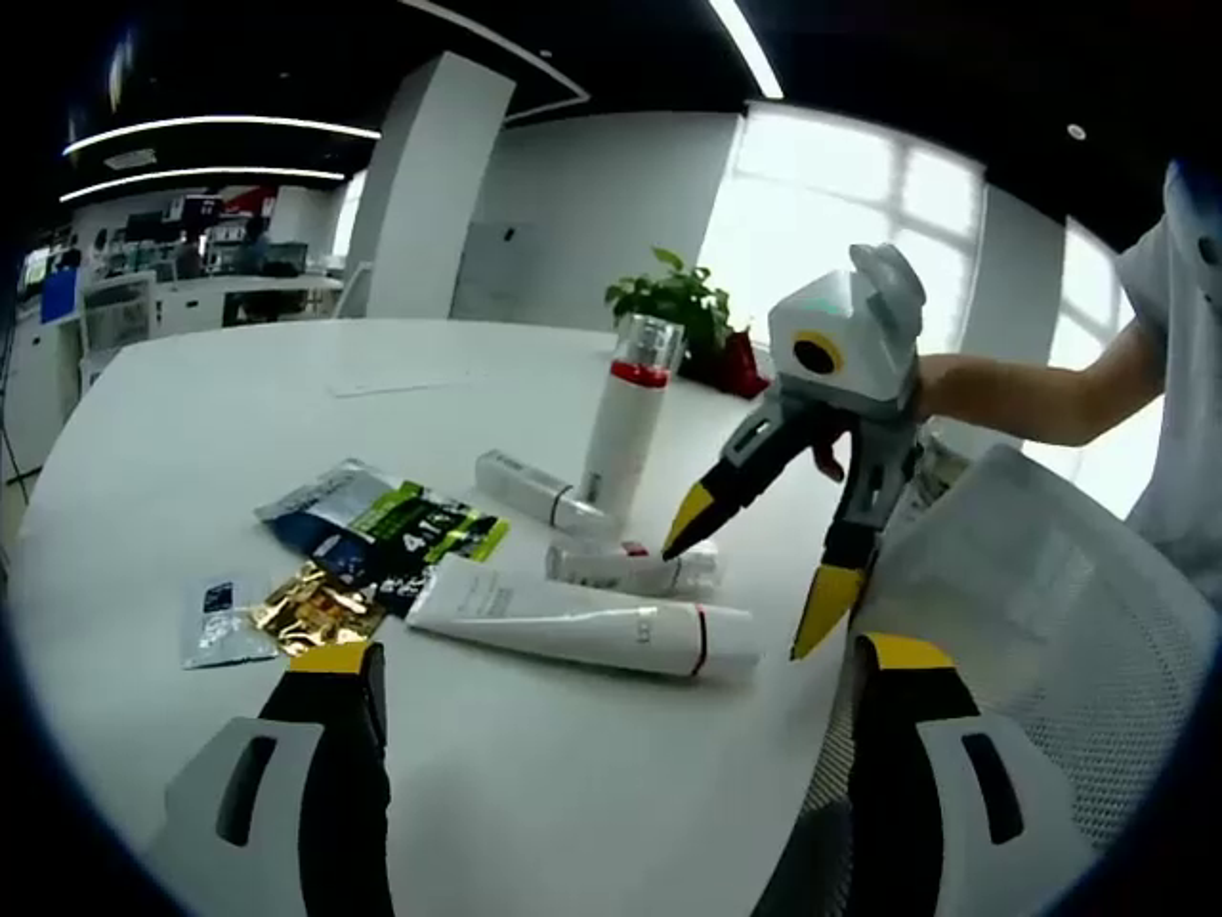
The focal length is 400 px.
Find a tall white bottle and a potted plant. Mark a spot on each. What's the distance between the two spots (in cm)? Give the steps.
Tall white bottle: pixel (646, 348), depth ~ 28.1 cm
Potted plant: pixel (718, 358), depth ~ 111.8 cm
Gap across the image ~ 34.4 cm
Depth gap = 111.8 - 28.1 = 83.7 cm
Straight-line distance = sqrt(gap across the image**2 + depth gap**2) = sqrt(34.4**2 + 83.7**2) = 90.5 cm
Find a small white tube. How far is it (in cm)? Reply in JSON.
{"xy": [478, 602], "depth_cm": 19.6}
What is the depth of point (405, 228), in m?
2.213
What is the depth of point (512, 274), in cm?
312.2
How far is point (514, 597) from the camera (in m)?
0.204
